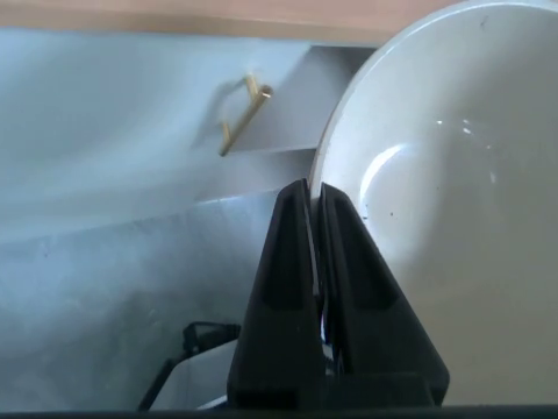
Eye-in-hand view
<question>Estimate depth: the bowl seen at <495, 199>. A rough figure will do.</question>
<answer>Roughly 18 cm from the viewpoint.</answer>
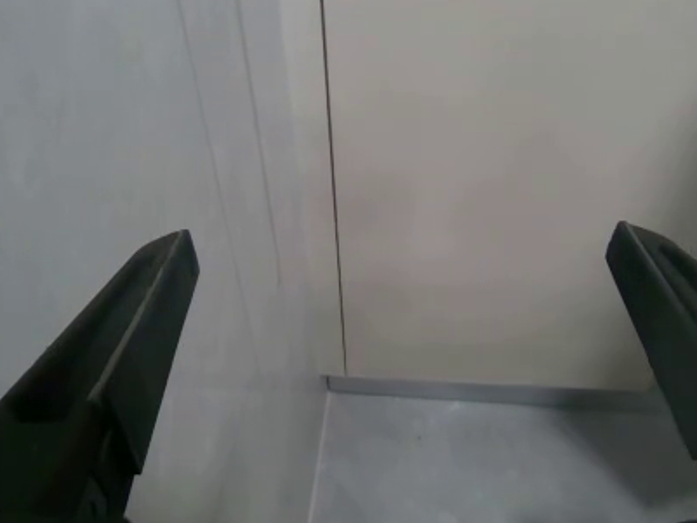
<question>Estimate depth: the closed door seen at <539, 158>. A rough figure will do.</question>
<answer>Roughly 53 cm from the viewpoint.</answer>
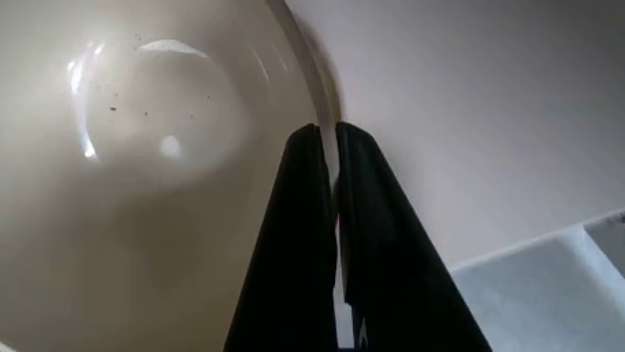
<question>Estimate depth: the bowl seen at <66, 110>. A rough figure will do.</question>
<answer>Roughly 18 cm from the viewpoint.</answer>
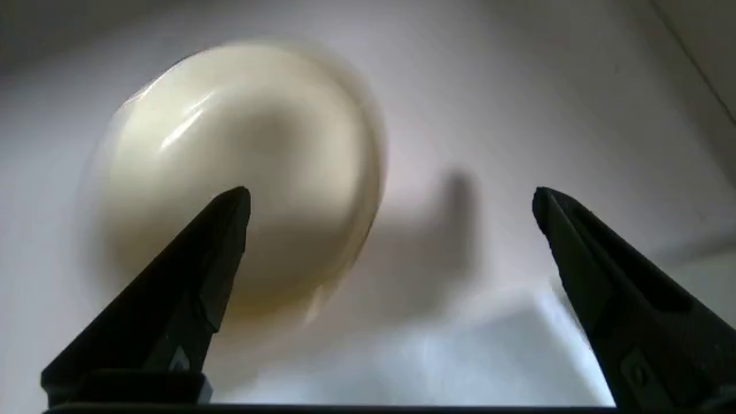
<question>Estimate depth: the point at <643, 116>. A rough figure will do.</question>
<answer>Roughly 18 cm from the viewpoint.</answer>
